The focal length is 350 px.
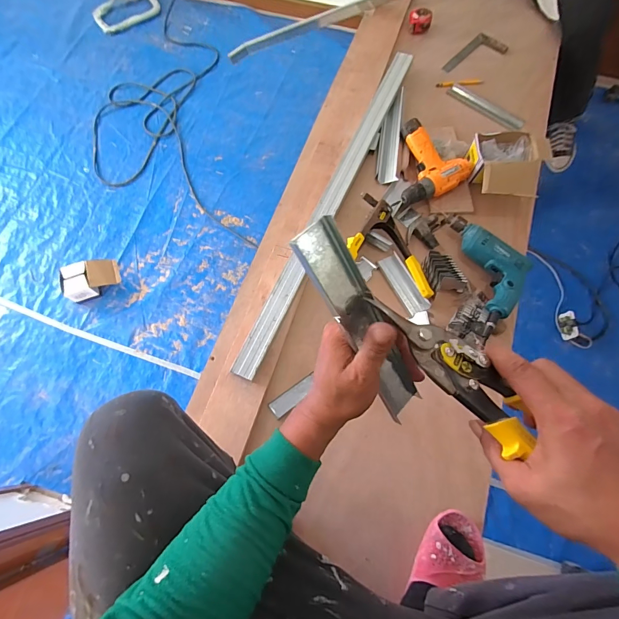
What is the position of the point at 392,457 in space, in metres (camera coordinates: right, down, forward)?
(0.164, 0.293, 0.699)

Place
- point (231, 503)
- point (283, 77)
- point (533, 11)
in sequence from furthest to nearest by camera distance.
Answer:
point (283, 77) → point (533, 11) → point (231, 503)

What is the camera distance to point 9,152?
180.0 cm

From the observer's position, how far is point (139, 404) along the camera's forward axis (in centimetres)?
38.6

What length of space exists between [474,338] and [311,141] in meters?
0.643

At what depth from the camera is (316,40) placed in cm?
201.4

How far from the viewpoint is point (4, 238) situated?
1.665 metres

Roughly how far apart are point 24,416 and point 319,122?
1548mm

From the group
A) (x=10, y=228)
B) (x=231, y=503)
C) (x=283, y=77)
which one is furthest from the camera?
(x=283, y=77)

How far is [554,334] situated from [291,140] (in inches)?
61.10

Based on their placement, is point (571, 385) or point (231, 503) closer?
point (571, 385)

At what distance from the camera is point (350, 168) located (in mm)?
871

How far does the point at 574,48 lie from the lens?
3.615 feet

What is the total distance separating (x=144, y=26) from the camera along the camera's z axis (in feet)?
6.929

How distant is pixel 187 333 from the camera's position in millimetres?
1509

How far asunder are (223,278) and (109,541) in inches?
52.22

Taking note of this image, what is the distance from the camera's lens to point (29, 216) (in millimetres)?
1697

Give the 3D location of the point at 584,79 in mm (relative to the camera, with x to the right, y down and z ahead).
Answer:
(941, -788, 1212)

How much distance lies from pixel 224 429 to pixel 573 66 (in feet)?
4.962

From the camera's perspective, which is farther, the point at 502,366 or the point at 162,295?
the point at 162,295

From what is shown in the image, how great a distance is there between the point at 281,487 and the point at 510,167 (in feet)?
2.795

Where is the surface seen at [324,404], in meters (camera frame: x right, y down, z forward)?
(0.013, 0.087, 0.324)

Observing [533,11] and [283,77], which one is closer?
[533,11]
